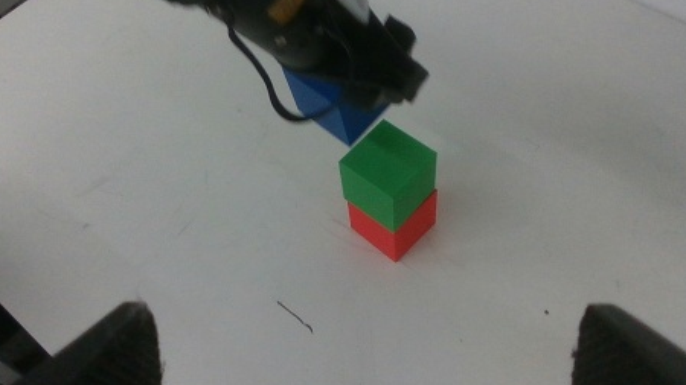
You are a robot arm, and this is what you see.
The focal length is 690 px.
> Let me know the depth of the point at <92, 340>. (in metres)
0.099
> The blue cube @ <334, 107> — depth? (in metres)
0.406
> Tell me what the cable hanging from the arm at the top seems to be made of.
It looks like a wire covered in black plastic or rubber.
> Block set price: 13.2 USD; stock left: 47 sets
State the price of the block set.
The block set costs 13.2 USD.
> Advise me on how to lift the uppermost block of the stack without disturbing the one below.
Grip opposite sides gently, lift straight up.
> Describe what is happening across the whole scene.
A dark robotic arm or gripper reaches in from the top over a pale, lightly marked surface, beside a blue block. Near it, a green block sits on top of a red one. Two dark, blurry shapes, likely the fingers of the camera's own gripper, show at the lower edges.
